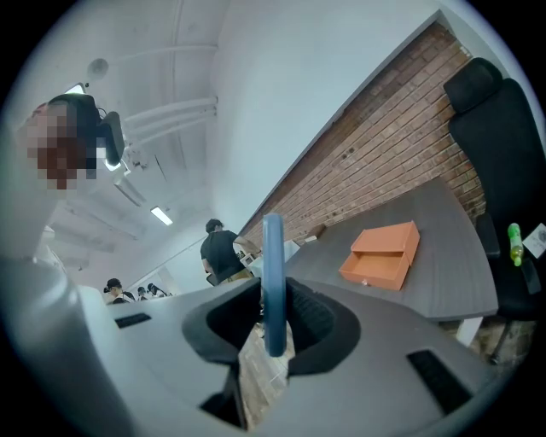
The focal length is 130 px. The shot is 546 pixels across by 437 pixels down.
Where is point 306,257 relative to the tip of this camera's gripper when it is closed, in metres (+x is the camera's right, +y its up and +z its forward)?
(0.270, -0.268, 0.833)

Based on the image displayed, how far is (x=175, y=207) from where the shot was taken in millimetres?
3217

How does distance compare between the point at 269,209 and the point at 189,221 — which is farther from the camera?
the point at 189,221

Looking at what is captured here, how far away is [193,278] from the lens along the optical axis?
141.16 inches

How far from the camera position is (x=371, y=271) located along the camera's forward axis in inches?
15.22

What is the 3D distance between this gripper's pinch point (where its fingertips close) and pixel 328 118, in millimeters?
912

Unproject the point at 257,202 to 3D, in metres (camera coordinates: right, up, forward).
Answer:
(-0.212, 0.180, 1.794)

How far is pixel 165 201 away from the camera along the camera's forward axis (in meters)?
2.707

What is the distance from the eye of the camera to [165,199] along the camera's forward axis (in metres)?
2.659

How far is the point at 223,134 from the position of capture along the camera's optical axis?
1549 millimetres

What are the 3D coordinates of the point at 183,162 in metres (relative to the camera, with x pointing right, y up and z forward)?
(-1.771, 1.061, 2.177)

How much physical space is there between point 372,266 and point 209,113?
218.3 centimetres

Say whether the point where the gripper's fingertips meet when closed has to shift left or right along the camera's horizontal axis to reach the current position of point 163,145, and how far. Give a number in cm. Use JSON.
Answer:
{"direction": "left", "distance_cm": 177.0}

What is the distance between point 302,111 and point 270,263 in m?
0.997

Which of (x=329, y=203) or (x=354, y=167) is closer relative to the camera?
(x=354, y=167)

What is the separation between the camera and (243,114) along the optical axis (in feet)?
3.626

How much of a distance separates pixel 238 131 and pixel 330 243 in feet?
4.868

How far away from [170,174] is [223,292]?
10.129 feet

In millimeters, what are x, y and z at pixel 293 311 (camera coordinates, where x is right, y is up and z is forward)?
(16, -75, 86)

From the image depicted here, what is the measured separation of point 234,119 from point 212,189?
2226mm

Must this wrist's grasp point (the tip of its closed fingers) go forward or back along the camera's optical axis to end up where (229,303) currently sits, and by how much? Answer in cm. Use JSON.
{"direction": "back", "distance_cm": 4.0}

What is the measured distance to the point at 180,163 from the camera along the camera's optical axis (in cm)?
213.8

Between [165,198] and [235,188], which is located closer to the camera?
[235,188]

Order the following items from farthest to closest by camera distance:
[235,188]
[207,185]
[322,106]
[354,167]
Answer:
[207,185]
[235,188]
[354,167]
[322,106]

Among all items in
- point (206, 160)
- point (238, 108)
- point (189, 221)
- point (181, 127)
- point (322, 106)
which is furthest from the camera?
point (189, 221)

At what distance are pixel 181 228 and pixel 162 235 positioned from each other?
70.6cm

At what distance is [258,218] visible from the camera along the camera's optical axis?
2.288m
